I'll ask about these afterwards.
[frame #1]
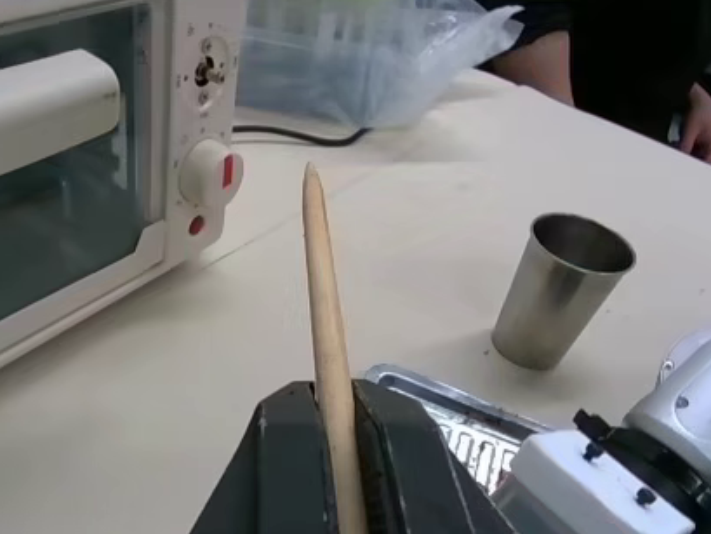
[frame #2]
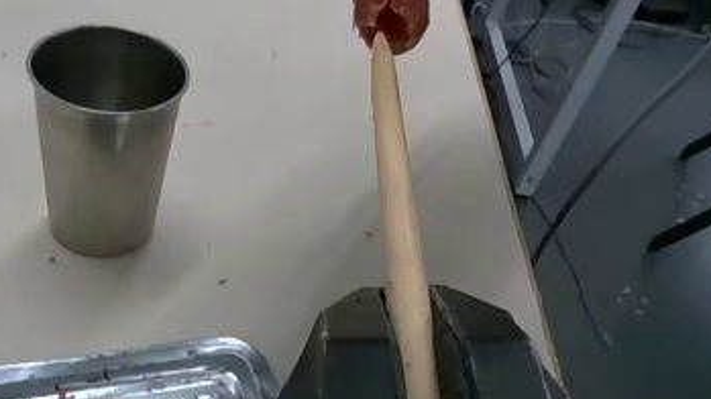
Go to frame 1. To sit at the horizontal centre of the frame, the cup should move left.
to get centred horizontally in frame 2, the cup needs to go right.
